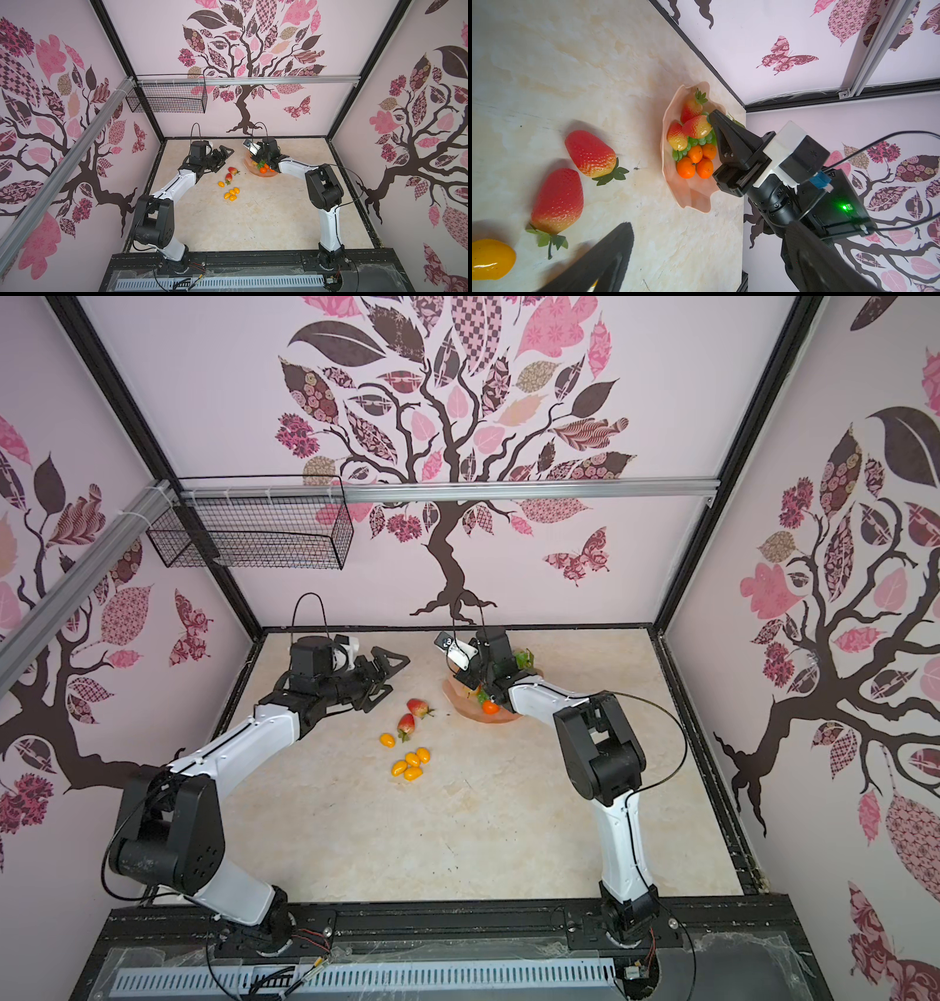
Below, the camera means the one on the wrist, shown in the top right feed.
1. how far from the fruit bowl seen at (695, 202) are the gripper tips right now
The fruit bowl seen at (695, 202) is 24.7 cm away.
